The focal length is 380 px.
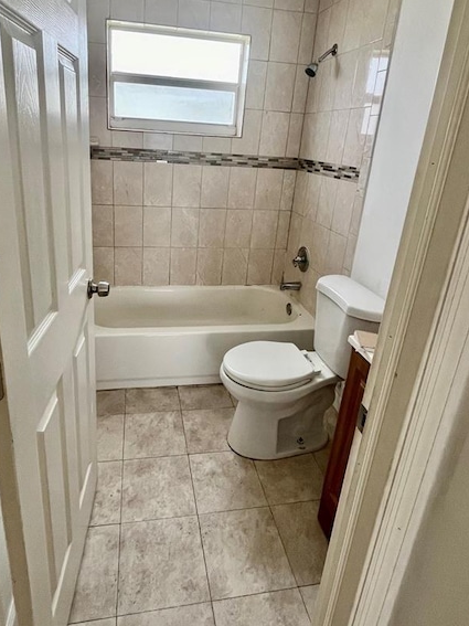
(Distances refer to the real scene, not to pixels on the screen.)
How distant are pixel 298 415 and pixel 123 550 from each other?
2.96 ft

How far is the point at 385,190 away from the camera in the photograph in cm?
165

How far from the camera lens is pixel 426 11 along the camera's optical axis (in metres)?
1.34

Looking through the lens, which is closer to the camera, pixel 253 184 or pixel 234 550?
pixel 234 550

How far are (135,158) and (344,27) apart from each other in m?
1.39

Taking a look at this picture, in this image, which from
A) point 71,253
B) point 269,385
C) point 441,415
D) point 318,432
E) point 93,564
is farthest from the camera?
point 318,432

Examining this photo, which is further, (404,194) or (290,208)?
(290,208)

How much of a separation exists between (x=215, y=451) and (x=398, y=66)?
6.15 ft

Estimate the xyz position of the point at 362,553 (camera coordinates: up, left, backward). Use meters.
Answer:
(-0.45, -0.24, -0.84)

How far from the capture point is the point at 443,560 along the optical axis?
0.69 m

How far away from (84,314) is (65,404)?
288mm

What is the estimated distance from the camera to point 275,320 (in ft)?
9.00

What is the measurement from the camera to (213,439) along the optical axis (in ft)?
6.42

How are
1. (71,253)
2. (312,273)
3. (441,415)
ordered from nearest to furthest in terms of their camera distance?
(441,415) < (71,253) < (312,273)

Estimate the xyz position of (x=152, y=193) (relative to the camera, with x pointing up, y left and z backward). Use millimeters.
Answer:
(793, 539, -2367)

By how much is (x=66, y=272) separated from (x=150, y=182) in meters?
1.60

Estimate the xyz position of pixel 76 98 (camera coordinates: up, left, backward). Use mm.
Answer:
(574, 422, -913)

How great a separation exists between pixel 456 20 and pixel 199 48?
2.15 m

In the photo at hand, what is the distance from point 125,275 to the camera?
257cm

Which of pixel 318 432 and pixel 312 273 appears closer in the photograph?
pixel 318 432

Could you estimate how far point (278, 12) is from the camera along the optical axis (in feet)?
6.82

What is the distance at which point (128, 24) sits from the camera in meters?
1.97

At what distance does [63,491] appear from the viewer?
42.2 inches
